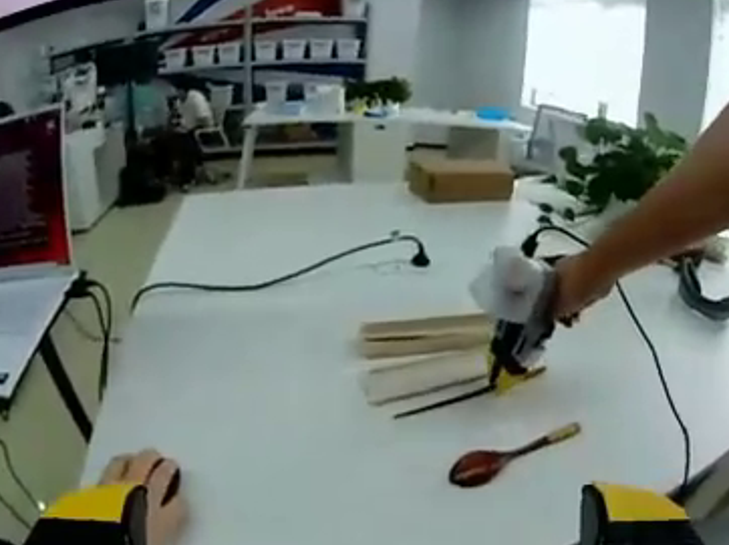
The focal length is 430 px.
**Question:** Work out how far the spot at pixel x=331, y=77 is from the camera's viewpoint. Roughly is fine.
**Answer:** ~224 inches

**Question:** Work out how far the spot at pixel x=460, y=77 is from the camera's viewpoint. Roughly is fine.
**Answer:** ~239 inches

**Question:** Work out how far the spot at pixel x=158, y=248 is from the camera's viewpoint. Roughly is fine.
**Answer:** ~116 inches

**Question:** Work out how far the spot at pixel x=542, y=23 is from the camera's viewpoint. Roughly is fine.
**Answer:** ~156 inches

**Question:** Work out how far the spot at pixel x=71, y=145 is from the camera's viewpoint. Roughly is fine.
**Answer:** ~119 inches

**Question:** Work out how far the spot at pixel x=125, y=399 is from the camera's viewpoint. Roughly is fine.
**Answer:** ~19 inches

